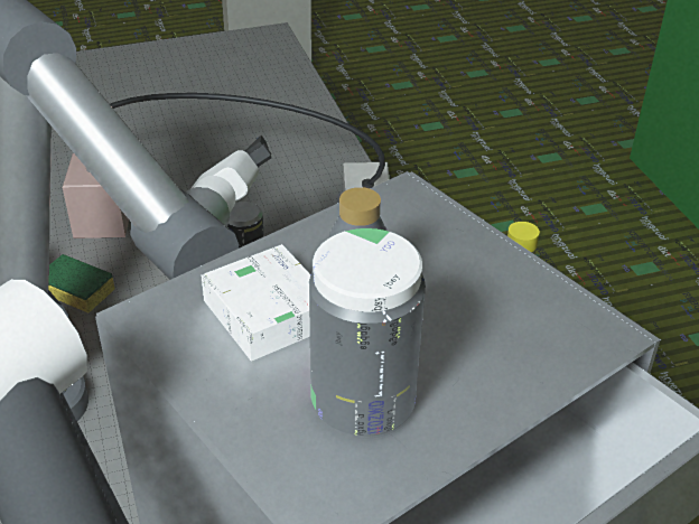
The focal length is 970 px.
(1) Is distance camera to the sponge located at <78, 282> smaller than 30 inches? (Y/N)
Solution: N
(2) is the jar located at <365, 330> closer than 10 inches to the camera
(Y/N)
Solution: N
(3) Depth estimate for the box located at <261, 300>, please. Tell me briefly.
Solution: Roughly 29.4 inches from the viewpoint.
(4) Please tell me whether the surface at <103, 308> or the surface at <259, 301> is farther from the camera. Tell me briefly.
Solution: Looks like the surface at <103, 308>.
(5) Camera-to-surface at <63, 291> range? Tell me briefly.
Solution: Maybe 51.4 inches.
